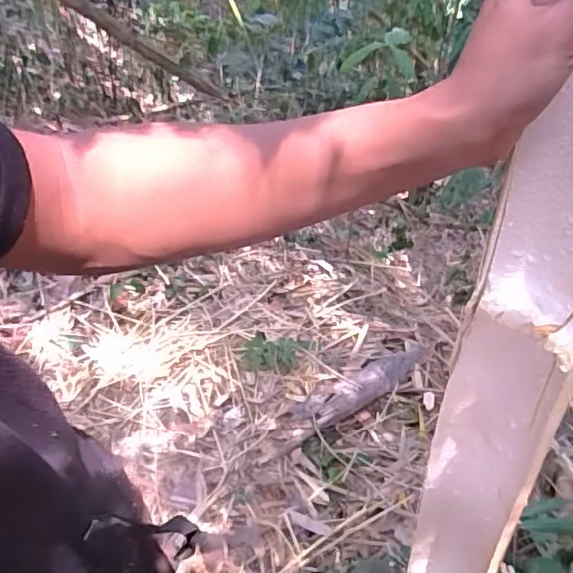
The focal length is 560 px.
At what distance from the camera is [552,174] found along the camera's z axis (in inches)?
13.55

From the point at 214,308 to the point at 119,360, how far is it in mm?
340

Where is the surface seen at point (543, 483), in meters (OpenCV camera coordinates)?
(0.627, 0.481, 1.296)

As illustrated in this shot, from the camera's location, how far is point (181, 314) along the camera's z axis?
71.84 inches

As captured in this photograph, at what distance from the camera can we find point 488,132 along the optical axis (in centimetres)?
30.5

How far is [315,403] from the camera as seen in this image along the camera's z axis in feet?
5.137

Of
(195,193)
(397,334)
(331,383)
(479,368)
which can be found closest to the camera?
(195,193)

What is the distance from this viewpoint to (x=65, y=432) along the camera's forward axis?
40.6cm

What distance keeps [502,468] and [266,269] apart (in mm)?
1599

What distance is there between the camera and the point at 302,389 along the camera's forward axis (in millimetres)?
1612

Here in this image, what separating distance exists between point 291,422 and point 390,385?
0.316m

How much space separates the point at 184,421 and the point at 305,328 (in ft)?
1.536

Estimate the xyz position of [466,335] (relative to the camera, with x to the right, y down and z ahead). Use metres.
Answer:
(0.139, 0.038, 0.418)

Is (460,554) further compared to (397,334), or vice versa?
(397,334)

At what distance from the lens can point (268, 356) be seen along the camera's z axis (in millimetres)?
1711

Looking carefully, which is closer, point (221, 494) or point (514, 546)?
point (514, 546)

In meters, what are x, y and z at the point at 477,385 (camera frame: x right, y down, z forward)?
(0.156, 0.081, 0.439)

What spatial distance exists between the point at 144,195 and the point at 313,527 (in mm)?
1176

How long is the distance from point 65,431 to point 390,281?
2.119 meters

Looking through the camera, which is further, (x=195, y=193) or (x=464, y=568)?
(x=464, y=568)

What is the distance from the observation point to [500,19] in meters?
0.296

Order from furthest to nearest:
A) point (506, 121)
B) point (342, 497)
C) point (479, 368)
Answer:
point (342, 497), point (479, 368), point (506, 121)

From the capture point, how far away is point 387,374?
5.313 ft
